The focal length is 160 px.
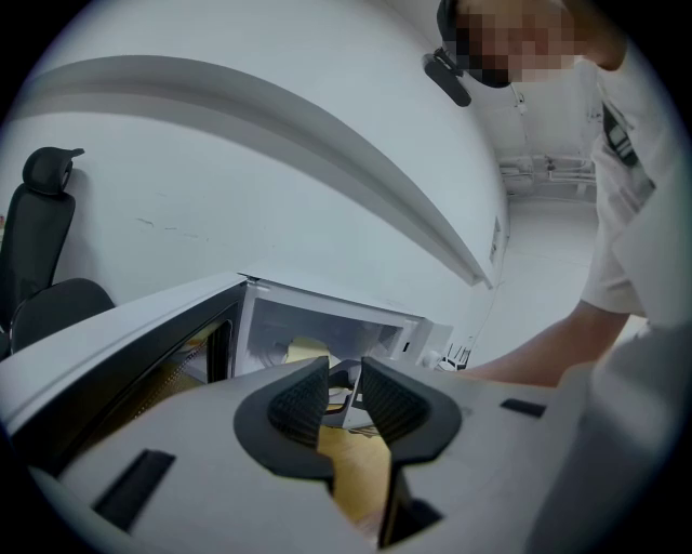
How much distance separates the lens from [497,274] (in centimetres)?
196.7

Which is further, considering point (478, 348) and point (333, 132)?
point (478, 348)

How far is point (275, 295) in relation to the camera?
0.229m

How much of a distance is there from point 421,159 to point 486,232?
1.302 metres

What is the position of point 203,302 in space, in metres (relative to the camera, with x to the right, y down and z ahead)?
(-0.111, 0.021, 0.104)

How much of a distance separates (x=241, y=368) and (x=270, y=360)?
10.9 cm

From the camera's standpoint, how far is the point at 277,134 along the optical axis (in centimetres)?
47.5

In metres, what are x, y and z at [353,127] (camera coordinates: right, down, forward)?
(0.026, -0.517, 0.448)

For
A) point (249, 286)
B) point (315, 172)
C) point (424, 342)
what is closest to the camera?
point (249, 286)

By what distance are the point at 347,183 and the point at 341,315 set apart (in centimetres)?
62.6

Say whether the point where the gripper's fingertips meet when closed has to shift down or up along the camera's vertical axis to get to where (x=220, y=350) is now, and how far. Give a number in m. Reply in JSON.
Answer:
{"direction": "down", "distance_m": 0.039}

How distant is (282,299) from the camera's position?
0.233 meters

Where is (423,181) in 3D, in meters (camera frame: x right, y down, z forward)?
(0.377, -0.462, 0.683)

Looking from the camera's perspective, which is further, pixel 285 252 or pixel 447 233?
pixel 447 233

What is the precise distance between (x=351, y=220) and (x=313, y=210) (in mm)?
188

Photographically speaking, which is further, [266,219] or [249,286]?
[266,219]

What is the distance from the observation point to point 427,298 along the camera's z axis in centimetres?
120.3

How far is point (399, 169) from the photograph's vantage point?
1.947ft

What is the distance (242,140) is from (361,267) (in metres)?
0.734

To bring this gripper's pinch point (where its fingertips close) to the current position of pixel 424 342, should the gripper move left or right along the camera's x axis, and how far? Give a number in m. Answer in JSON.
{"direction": "right", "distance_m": 0.159}

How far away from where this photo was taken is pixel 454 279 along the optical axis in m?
1.427

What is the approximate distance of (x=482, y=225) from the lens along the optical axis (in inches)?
49.98

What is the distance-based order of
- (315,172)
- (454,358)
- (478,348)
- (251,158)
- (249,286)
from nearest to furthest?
(249,286)
(251,158)
(315,172)
(454,358)
(478,348)

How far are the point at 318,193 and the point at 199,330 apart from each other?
0.638 meters

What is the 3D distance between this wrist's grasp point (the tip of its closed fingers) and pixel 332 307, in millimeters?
153

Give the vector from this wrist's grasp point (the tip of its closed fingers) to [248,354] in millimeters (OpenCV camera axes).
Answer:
(-228, 123, 206)

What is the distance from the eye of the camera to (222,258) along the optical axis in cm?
48.5
